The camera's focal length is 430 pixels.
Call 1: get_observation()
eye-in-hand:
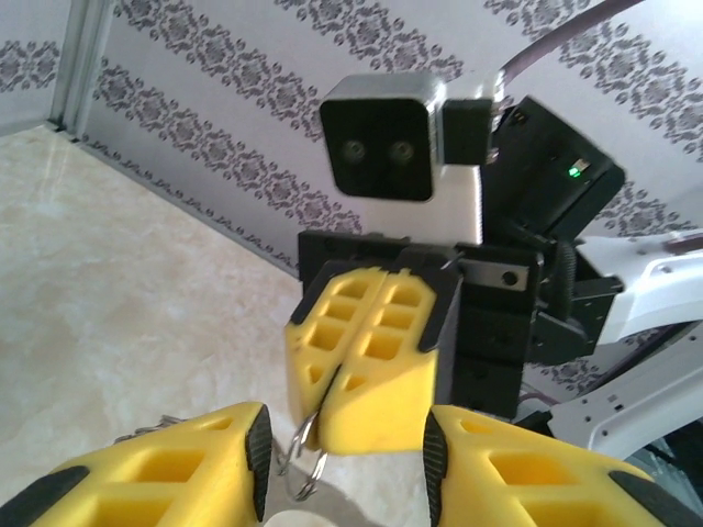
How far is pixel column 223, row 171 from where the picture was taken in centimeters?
Approximately 70.6 centimeters.
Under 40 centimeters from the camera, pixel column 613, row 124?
No.
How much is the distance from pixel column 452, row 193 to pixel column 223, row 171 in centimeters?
Approximately 60.3 centimeters.
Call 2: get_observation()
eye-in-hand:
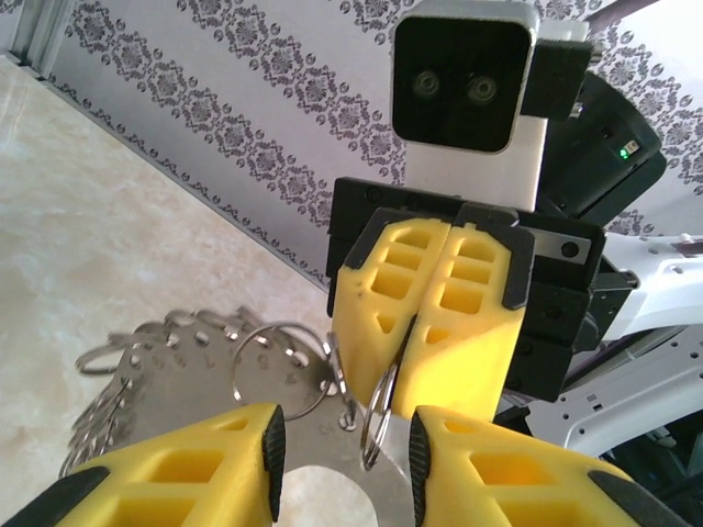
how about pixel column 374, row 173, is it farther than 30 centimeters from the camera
Yes.
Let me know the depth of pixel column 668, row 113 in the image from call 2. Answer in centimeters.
Approximately 56.4 centimeters.
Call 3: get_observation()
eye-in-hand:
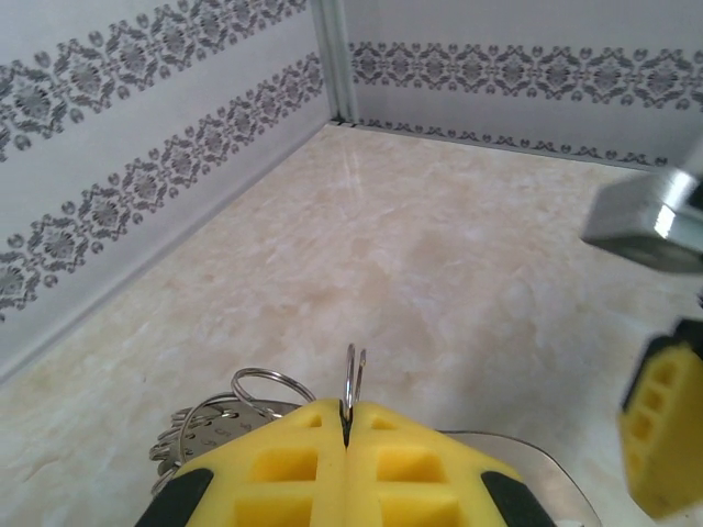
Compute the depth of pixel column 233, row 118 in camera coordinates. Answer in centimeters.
Approximately 61.7 centimeters.
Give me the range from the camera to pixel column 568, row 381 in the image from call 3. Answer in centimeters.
Approximately 33.4 centimeters.
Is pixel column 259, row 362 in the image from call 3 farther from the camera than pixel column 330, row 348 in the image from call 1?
Yes.
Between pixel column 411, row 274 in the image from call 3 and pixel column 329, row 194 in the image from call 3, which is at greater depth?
Pixel column 329, row 194 in the image from call 3.
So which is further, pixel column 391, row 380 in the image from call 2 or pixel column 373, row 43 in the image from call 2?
Pixel column 373, row 43 in the image from call 2.
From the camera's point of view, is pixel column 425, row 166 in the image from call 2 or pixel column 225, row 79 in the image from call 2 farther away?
Pixel column 225, row 79 in the image from call 2.
